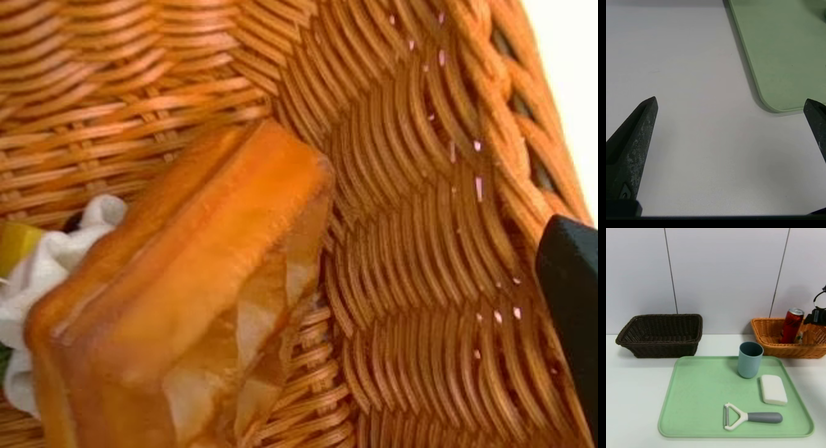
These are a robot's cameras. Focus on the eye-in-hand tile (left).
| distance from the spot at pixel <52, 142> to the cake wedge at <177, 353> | 9 cm |
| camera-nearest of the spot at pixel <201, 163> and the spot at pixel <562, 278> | The spot at pixel <562, 278> |
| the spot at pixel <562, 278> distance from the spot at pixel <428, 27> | 6 cm |
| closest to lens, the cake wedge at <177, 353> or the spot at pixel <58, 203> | The cake wedge at <177, 353> |
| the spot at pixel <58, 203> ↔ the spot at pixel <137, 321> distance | 7 cm |
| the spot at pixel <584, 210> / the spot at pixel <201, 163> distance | 8 cm |
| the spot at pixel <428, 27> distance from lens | 16 cm |
